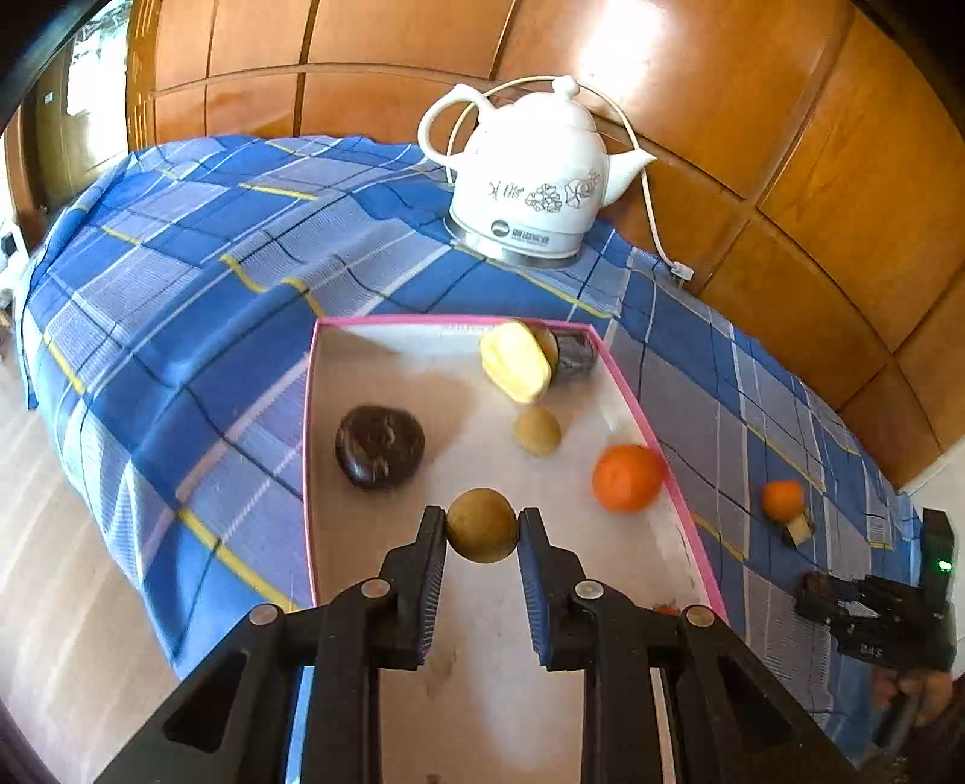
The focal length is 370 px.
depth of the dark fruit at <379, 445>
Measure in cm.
~16.5 cm.

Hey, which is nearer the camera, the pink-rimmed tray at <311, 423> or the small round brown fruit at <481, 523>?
The small round brown fruit.

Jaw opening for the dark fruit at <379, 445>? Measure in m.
~0.043 m.

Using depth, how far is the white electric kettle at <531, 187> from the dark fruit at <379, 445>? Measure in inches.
~10.2 in.

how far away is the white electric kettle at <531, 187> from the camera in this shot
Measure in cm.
~27.6 cm.

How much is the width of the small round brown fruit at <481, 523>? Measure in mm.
~23 mm.

